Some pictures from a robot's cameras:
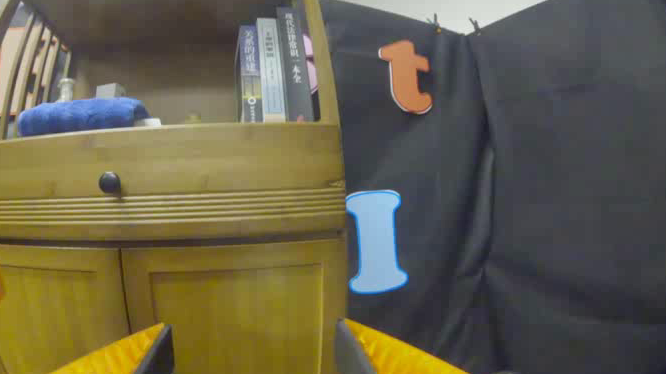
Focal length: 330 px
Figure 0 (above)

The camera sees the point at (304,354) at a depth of 371 millimeters.
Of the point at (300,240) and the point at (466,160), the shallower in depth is the point at (300,240).
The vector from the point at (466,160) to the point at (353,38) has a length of 578 millimeters.
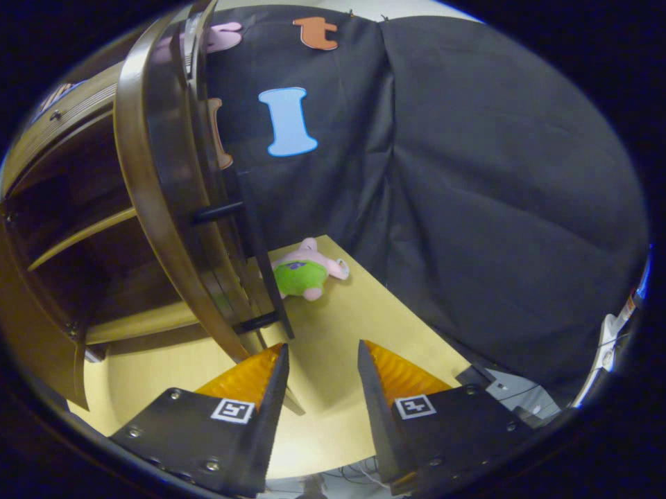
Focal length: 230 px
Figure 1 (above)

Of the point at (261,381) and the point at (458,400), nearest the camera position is the point at (458,400).
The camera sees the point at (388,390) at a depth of 73 millimeters.
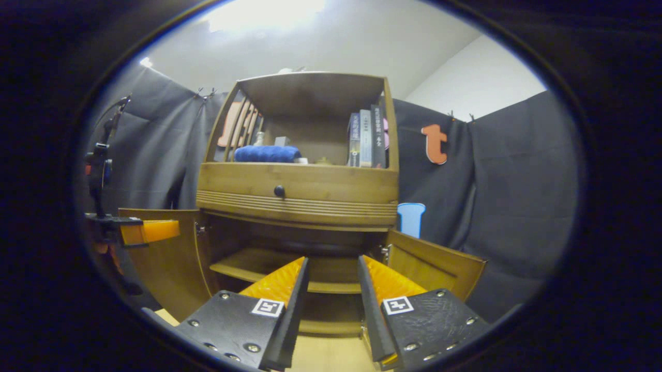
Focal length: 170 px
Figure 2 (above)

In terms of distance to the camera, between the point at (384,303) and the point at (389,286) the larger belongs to the point at (389,286).
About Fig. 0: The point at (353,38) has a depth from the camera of 982 millimeters.
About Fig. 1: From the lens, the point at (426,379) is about 78 millimeters away.
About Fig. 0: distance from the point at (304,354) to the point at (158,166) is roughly 334 millimeters
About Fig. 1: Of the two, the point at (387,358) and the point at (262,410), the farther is the point at (387,358).
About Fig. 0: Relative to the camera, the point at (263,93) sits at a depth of 524 millimeters.
